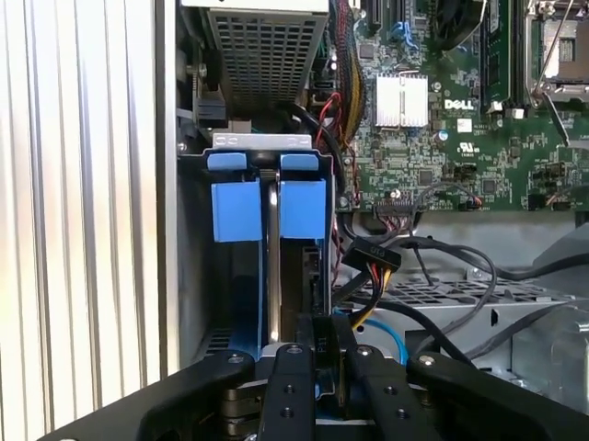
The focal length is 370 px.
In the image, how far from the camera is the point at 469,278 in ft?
1.068

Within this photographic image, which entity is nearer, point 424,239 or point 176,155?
point 176,155

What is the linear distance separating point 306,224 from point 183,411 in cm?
9.3

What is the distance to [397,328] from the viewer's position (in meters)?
0.228

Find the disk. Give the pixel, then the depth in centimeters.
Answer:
(273, 266), 17.2 centimeters

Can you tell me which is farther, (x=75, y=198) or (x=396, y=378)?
(x=75, y=198)

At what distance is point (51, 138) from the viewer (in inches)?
12.01

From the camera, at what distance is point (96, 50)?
308 mm

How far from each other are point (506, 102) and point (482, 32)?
0.065m

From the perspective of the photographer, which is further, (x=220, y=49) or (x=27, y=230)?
(x=27, y=230)

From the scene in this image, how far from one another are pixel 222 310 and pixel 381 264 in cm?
17.8

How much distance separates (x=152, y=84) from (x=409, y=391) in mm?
316

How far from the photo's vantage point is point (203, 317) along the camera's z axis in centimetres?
23.6

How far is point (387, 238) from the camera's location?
0.304m

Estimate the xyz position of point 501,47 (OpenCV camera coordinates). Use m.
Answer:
(0.168, -0.145, 0.294)

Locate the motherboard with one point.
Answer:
(442, 129)

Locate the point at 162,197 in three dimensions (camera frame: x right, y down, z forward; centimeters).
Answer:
(-5.5, -1.1, 14.9)

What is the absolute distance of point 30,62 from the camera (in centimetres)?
30.2

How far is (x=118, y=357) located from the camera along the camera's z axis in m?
0.315
